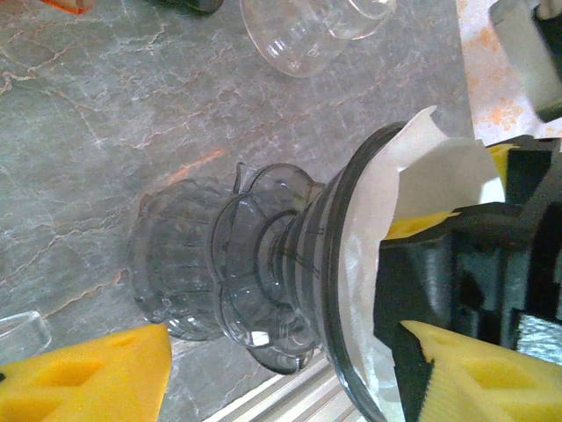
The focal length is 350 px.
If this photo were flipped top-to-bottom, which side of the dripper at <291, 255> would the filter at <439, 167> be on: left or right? right
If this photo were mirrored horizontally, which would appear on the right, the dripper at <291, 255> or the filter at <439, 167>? the dripper
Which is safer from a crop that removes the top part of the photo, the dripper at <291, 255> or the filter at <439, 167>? the dripper
